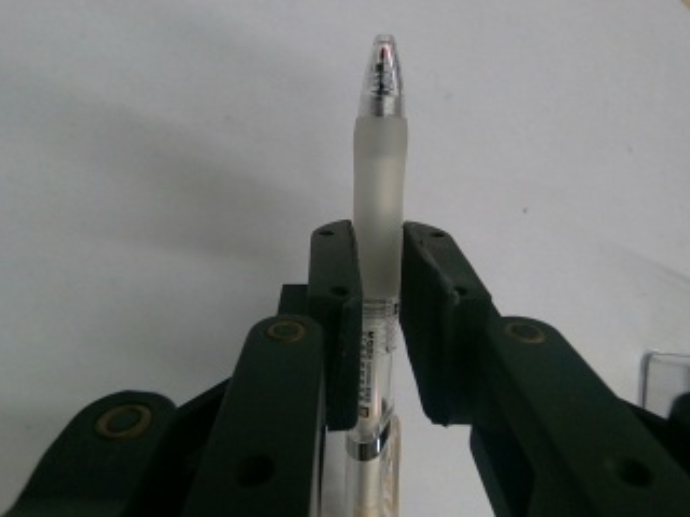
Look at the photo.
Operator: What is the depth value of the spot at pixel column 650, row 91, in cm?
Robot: Around 25.8 centimetres
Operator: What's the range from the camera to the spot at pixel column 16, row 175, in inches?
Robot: Around 4.4 inches
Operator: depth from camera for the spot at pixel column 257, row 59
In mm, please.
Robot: Around 144 millimetres
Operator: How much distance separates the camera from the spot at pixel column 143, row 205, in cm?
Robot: Around 12.4 centimetres
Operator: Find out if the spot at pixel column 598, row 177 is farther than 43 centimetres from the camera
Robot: No
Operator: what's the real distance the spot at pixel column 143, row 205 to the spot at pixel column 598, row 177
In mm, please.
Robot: Around 207 millimetres
